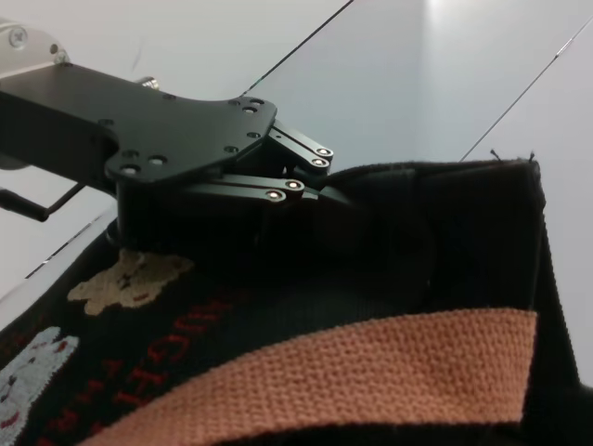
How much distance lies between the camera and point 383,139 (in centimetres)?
83.5

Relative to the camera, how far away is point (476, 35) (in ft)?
2.973

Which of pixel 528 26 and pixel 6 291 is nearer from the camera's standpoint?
pixel 6 291

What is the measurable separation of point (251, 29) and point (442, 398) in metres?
0.926

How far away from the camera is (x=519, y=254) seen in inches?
4.56

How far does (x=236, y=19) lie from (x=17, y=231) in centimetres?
47.5

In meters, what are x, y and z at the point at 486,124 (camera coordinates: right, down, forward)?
(0.267, -0.139, 0.792)

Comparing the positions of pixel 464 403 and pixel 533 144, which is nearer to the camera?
pixel 464 403

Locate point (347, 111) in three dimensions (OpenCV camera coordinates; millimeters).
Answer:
(81, -178, 894)

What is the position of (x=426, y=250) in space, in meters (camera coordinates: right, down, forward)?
(0.029, 0.006, 0.123)

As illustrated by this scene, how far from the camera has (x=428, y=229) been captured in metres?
0.122

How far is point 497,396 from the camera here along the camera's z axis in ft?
0.358

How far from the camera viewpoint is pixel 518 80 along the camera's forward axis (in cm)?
82.3

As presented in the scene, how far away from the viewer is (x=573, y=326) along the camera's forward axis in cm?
59.2

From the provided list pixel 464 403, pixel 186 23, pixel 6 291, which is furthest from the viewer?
pixel 186 23

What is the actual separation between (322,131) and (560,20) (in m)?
0.402

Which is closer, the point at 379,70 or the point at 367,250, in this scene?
the point at 367,250

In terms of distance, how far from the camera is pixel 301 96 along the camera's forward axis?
949 millimetres

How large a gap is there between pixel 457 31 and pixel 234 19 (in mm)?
365

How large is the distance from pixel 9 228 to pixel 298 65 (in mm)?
542

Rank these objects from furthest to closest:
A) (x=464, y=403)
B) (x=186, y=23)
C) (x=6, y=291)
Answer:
(x=186, y=23), (x=6, y=291), (x=464, y=403)

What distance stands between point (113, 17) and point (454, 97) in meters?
0.504

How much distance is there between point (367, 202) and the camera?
0.422ft
